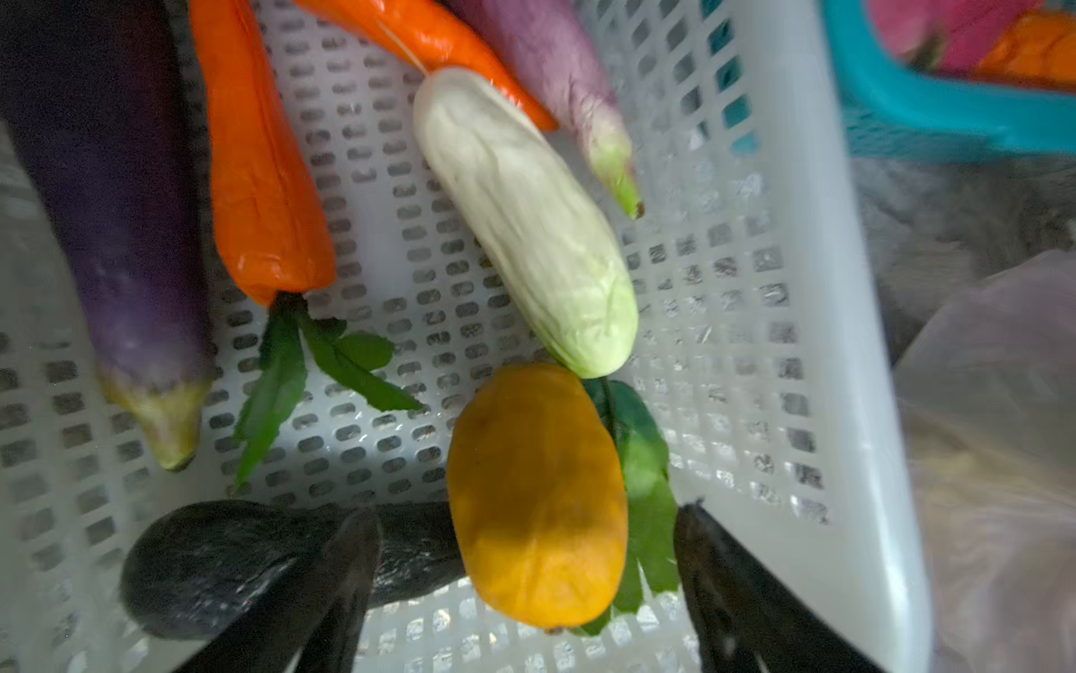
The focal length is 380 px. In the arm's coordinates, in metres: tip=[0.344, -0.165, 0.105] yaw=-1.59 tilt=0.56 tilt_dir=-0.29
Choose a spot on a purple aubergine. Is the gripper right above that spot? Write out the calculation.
Purple aubergine: at (91, 85)
Where the gripper would land: (511, 491)
Gap right in the picture ≈ -0.132 m
Gap up in the picture ≈ 0.120 m
Picture right, in the arm's axes = (cos(yaw), sin(yaw)) = (cos(-1.59), sin(-1.59)) = (-0.019, -1.000)
Picture up, in the arm's axes = (-sin(yaw), cos(yaw)) = (1.000, -0.019)
Move = gap right * picture right + gap up * picture up = -0.132 * (-0.019, -1.000) + 0.120 * (1.000, -0.019) = (0.123, 0.130) m
Target = tip + move = (0.344, -0.165) + (0.123, 0.130) = (0.467, -0.035) m
Distance to move = sqrt(0.123^2 + 0.130^2) = 0.179 m
Lined up (within 0.02 m)? 0.179 >= 0.02, so no
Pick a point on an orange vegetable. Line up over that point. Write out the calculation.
Orange vegetable: at (416, 29)
Where the gripper would land: (511, 491)
Gap right in the picture ≈ -0.034 m
Gap up in the picture ≈ 0.159 m
Picture right, in the arm's axes = (cos(yaw), sin(yaw)) = (cos(-1.59), sin(-1.59)) = (-0.019, -1.000)
Picture up, in the arm's axes = (-sin(yaw), cos(yaw)) = (1.000, -0.019)
Move = gap right * picture right + gap up * picture up = -0.034 * (-0.019, -1.000) + 0.159 * (1.000, -0.019) = (0.160, 0.031) m
Target = tip + move = (0.344, -0.165) + (0.160, 0.031) = (0.504, -0.134) m
Distance to move = sqrt(0.160^2 + 0.031^2) = 0.163 m
Lined up already (within 0.02 m)? 0.163 >= 0.02, so no
